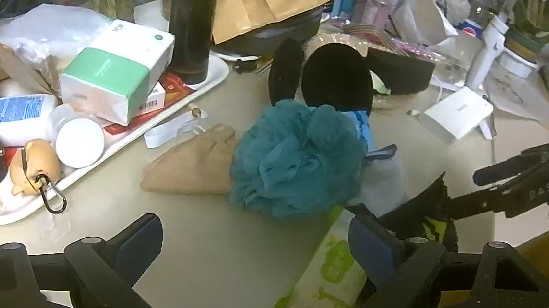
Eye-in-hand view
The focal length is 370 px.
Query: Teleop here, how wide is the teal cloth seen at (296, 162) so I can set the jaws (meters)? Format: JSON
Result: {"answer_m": 0.119}
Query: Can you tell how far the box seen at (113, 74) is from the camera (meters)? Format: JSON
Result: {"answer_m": 0.373}
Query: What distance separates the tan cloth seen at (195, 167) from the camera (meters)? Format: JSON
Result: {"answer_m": 0.383}
